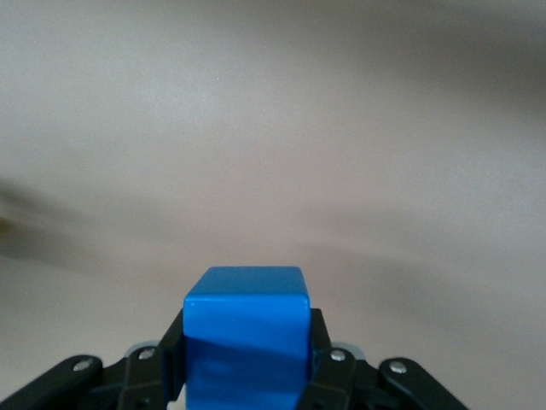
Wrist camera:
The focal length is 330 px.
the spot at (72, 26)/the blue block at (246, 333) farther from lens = the spot at (72, 26)
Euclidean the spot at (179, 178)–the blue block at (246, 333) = 32.9 centimeters
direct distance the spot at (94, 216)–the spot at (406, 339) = 45.0 centimeters
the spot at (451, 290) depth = 42.0 centimeters
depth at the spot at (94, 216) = 44.3 centimeters
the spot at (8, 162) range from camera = 44.0 centimeters
